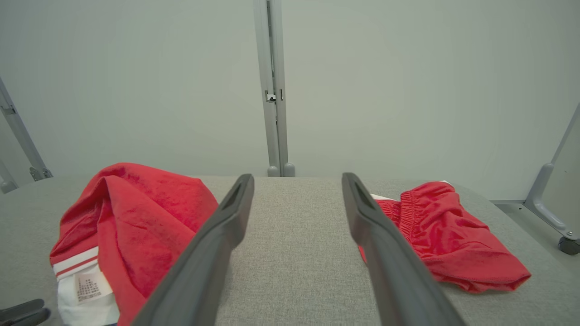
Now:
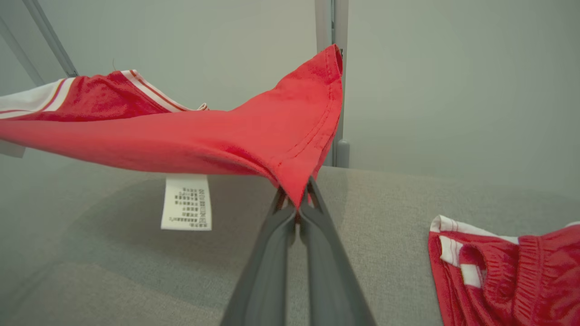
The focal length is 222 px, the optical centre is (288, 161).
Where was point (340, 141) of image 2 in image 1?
[286, 164]
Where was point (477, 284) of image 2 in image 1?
hidden
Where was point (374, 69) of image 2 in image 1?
[307, 105]
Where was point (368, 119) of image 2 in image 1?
[307, 145]
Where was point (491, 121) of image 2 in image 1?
[395, 141]
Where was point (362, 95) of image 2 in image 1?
[300, 125]
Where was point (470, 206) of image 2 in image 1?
[377, 189]
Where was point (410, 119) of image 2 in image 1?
[339, 143]
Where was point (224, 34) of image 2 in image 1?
[181, 75]
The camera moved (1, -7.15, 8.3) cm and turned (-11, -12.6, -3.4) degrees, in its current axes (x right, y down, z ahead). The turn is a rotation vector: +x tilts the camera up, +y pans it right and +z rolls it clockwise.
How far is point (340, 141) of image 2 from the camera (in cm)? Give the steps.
Same point in image 1: (286, 164)
Lens distortion: small
Without the rotation = (286, 164) rotated by (11, 12.6, 3.4) degrees = (337, 122)
Disparity in y = 122 − 141 = -19 px
Pixels from centre = 122 − 161 = -39 px
Depth = (focal length × move down − pixels from centre × move ahead) / disparity = (222 × (-7.15) − (-39) × 8.3) / (-19) = (-1587.3 − (-323.7)) / (-19) = -1263.6 / (-19) = 66.5 cm
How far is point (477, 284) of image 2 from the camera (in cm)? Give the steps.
Same point in image 1: hidden, so can't triangulate
Depth ≈ 18.8 cm
